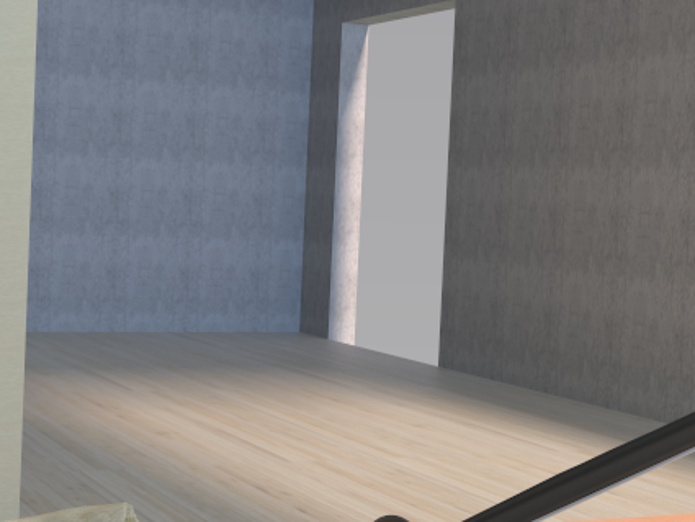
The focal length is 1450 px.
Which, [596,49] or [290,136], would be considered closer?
[596,49]

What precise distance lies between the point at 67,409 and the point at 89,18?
383 cm

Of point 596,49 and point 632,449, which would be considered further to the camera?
point 596,49

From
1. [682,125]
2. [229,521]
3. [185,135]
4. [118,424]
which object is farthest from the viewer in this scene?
[185,135]

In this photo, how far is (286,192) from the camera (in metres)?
9.78

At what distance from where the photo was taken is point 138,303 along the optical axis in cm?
935

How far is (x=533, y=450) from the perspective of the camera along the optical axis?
18.1 ft

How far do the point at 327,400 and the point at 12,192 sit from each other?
10.3ft

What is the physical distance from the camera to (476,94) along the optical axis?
788 cm

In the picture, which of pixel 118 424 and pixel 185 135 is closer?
pixel 118 424

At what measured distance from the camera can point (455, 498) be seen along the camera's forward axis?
4.56 metres

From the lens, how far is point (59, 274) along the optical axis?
9.11m

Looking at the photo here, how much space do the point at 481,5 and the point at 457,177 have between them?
3.09 ft

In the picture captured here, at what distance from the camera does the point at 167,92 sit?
936 cm

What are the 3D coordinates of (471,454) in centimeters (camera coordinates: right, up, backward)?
(46, -71, -537)

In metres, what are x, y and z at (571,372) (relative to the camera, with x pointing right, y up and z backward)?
(1.08, -0.54, -7.04)

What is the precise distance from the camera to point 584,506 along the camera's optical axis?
14.9 ft

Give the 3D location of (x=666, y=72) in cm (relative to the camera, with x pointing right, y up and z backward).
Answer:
(141, 83, -645)

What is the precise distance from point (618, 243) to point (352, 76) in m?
3.17

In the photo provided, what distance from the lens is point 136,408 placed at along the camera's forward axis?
6.10 metres

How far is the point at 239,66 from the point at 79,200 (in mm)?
1403

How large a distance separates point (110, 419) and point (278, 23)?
178 inches

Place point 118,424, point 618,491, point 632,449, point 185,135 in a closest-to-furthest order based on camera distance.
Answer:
point 632,449
point 618,491
point 118,424
point 185,135
